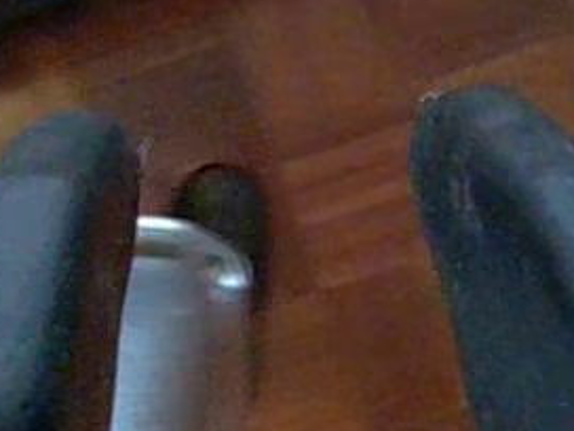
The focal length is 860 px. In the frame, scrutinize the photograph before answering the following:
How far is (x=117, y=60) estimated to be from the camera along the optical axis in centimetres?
63.7

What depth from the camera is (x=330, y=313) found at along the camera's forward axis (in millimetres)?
668

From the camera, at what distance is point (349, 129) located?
0.648 metres

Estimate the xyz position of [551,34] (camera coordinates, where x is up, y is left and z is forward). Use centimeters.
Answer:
(14.1, -20.8, 65.2)

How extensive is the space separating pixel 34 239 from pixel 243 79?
0.589 m

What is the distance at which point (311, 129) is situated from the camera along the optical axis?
649 mm

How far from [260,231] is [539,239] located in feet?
1.915

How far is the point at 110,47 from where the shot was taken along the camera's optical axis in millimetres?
633

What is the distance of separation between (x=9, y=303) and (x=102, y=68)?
60.1 centimetres

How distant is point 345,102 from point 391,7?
0.264ft

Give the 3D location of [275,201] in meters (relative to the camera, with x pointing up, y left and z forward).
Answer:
(0.011, 0.008, 0.656)

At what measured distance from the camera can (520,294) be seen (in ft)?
0.232

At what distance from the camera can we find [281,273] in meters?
0.665

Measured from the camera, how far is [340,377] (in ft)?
2.217

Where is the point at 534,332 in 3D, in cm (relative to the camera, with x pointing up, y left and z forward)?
(-0.9, -2.0, 6.9)

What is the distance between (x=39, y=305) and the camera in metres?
0.061

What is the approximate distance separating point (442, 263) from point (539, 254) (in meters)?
0.026
